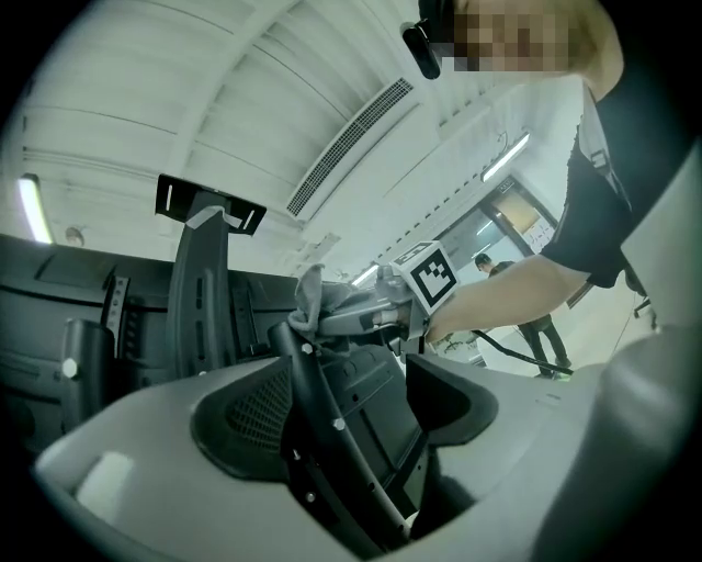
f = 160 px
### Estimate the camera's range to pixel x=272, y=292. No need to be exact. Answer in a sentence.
Pixel x=272, y=292 is at a depth of 38 centimetres.

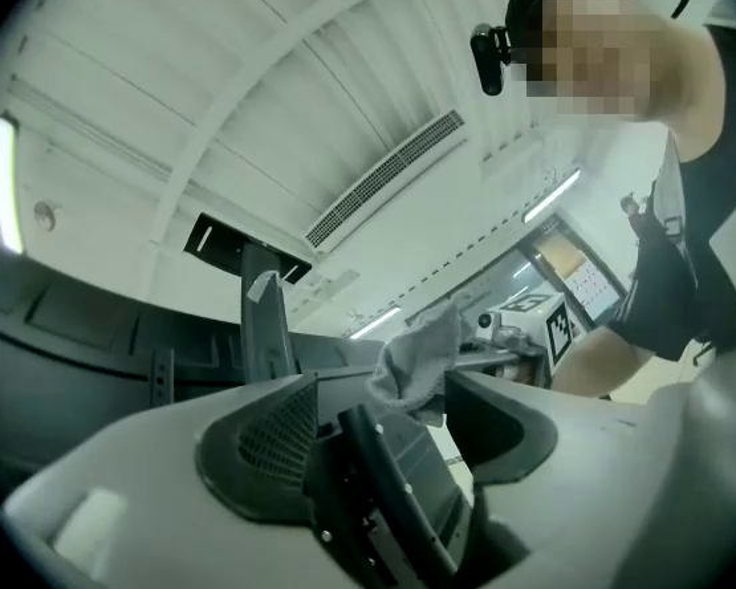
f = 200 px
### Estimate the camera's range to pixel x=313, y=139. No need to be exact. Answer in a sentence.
Pixel x=313, y=139 is at a depth of 106 centimetres.

